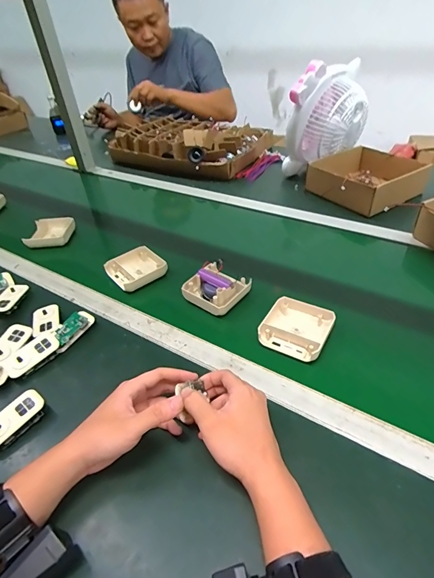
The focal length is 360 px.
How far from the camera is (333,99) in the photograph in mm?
926

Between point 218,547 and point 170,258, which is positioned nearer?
point 218,547

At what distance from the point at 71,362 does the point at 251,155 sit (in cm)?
79.8

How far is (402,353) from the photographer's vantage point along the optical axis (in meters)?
0.531

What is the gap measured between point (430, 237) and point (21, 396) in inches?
28.42

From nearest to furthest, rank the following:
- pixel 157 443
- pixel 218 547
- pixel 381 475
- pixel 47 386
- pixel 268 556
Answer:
pixel 268 556, pixel 218 547, pixel 381 475, pixel 157 443, pixel 47 386

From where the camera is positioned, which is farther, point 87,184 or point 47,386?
point 87,184

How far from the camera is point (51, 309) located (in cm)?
59.6

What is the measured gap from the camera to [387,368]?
541mm

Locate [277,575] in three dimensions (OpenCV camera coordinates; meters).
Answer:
(0.046, 0.219, 0.271)

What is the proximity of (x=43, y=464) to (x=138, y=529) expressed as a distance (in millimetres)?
114

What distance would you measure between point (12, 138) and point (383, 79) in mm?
1901

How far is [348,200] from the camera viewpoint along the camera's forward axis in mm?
782

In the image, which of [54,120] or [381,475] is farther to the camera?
[54,120]

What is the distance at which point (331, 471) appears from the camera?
37.6 cm

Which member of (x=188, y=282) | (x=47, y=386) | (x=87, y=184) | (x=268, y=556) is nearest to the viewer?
(x=268, y=556)

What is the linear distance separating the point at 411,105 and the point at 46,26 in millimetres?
1885

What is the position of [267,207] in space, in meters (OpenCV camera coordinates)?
(0.119, -0.192, 0.836)

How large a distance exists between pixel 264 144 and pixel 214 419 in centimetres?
96.8

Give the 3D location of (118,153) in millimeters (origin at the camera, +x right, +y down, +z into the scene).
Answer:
(-318, -438, 1152)

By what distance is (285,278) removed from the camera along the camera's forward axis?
602 millimetres

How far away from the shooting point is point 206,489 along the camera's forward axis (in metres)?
0.378

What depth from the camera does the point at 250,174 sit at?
1026mm
